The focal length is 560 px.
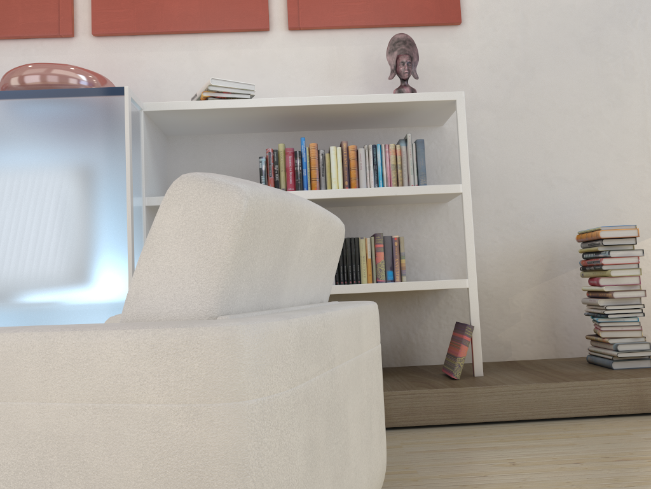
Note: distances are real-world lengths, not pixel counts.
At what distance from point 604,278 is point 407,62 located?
4.85ft

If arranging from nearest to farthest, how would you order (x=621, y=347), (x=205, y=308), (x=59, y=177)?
(x=205, y=308) < (x=59, y=177) < (x=621, y=347)

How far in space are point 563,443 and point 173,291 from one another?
5.72ft

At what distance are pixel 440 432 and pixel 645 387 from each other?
94 cm

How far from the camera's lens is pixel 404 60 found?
9.67ft

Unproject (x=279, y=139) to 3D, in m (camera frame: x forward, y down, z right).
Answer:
(3.21, -0.60, -0.26)

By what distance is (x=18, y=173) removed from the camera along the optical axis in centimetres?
248

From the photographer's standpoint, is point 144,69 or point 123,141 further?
point 144,69

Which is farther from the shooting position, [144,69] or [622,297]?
[144,69]

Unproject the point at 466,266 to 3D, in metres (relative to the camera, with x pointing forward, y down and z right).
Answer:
(2.74, 0.11, 0.69)

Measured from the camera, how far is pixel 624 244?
110 inches

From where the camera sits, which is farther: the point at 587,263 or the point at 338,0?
the point at 338,0

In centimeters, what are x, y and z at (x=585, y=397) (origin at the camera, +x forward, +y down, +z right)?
(245, 66, 113)

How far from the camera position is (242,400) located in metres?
0.82

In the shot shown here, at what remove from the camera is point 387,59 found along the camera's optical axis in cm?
302

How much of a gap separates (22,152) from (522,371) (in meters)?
2.54

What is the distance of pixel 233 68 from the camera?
3.24 metres

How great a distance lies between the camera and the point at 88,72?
2.70 metres

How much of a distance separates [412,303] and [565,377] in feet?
2.94

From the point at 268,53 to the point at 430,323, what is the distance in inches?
70.8

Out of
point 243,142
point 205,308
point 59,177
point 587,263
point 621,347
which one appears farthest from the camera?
point 243,142

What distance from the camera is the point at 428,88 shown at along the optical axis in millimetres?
3264

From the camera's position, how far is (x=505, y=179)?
324cm
